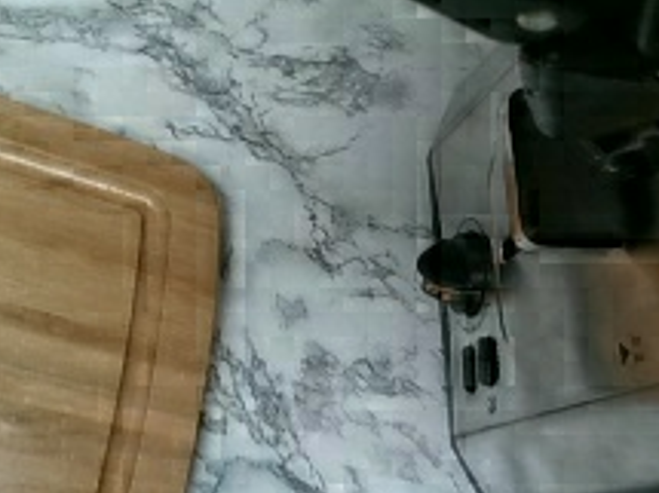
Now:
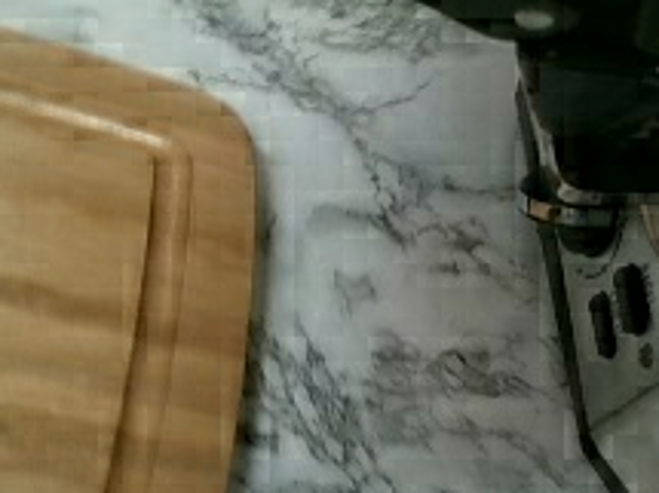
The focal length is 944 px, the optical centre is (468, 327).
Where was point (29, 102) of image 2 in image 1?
[45, 165]
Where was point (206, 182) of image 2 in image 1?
[180, 233]
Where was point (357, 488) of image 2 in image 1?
[283, 463]
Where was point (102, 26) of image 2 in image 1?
[96, 83]
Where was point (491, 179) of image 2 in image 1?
[405, 219]
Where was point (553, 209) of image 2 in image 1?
[440, 291]
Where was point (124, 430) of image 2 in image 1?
[116, 425]
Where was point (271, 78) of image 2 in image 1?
[232, 130]
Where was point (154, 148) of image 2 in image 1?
[142, 206]
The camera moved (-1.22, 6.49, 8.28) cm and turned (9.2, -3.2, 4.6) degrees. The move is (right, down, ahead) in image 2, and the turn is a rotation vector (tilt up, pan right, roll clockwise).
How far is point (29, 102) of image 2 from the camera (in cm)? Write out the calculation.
Match in image 1: (45, 165)
Lens distortion: small
Corrected for the turn = (45, 165) rotated by (-9.2, 3.2, -4.6) degrees = (106, 351)
Shift in y = 351 - 102 = 249 px
Pixels from centre = 351 - 327 = 24 px
Depth = (focal length · move down - pixels from centre · move ahead) / shift = (944 · 6.49 - 24 · 8.28) / 249 = (6126.56 - 198.72) / 249 = 5927.84 / 249 = 23.8 cm
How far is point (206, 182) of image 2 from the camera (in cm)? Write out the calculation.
Match in image 1: (180, 233)
Lens distortion: small
Corrected for the turn = (180, 233) rotated by (-9.2, 3.2, -4.6) degrees = (237, 406)
Shift in y = 406 - 182 = 224 px
Pixels from centre = 406 - 327 = 79 px
Depth = (focal length · move down - pixels from centre · move ahead) / shift = (944 · 6.49 - 79 · 8.28) / 224 = (6126.56 - 654.12) / 224 = 5472.44 / 224 = 24.4 cm
